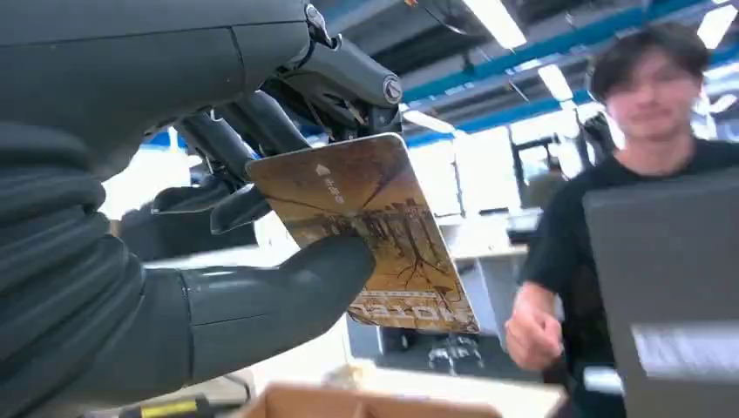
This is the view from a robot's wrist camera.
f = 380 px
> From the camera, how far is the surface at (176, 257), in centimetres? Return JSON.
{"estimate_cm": 61.8}
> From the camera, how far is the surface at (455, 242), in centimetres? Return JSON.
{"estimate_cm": 266.7}
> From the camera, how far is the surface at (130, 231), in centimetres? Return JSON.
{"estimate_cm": 66.1}
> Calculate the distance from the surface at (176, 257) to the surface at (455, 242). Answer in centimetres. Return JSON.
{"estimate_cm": 223.3}
